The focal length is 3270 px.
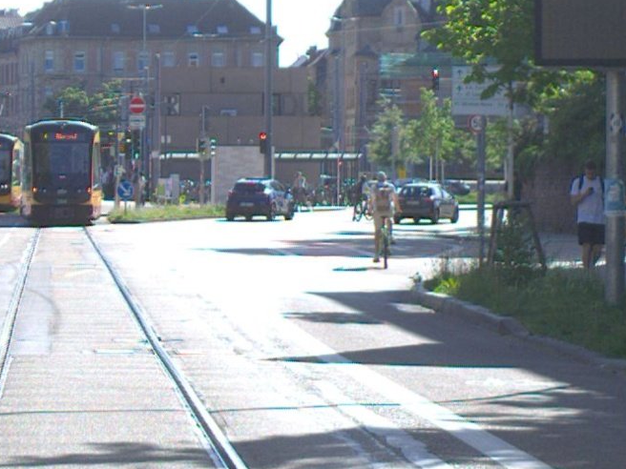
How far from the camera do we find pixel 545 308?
3616 centimetres

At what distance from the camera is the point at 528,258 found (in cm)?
4330

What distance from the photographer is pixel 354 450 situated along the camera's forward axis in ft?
59.0

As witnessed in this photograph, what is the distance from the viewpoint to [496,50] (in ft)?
169

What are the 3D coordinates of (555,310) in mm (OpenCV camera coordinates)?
(2648, 821, 35876)

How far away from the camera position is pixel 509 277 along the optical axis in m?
40.7

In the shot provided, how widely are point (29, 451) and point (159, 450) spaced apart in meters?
0.72

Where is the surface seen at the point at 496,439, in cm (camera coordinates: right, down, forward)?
(104, 117, 1875)

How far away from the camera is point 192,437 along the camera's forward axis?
19.0m

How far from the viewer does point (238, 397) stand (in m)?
22.2

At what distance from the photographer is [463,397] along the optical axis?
73.4 feet

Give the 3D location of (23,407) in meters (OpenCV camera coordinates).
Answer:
(-1.90, 1.13, 21.40)

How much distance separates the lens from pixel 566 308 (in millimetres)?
35907
